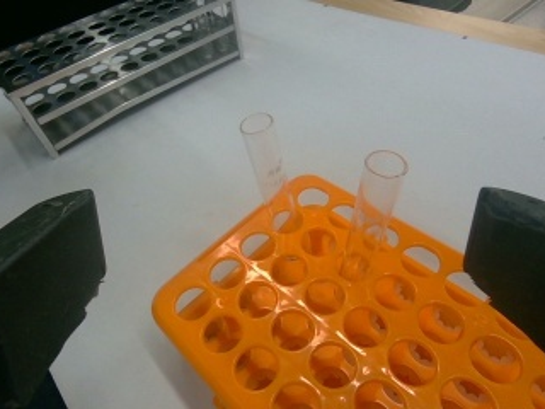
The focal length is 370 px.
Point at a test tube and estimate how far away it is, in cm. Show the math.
Location: (258, 123)
Edge pixels: (256, 176), (283, 169)
Size in the image = sqrt((283 - 256)**2 + (176 - 169)**2) = 28 px
True size ~ 1.3 cm
Distance = focal length * true size / size in the image = 370 * 1.3 / 28 = 17.2 cm
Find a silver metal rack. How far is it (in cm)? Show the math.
Location: (140, 55)
Edge pixels: (16, 108), (235, 22)
Size in the image = sqrt((235 - 16)**2 + (108 - 22)**2) = 235 px
True size ~ 23.8 cm
Distance = focal length * true size / size in the image = 370 * 23.8 / 235 = 37.5 cm
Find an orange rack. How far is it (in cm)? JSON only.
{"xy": [295, 336], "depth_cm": 16.6}
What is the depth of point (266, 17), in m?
0.520
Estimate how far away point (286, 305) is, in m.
0.171
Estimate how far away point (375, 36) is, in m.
0.439
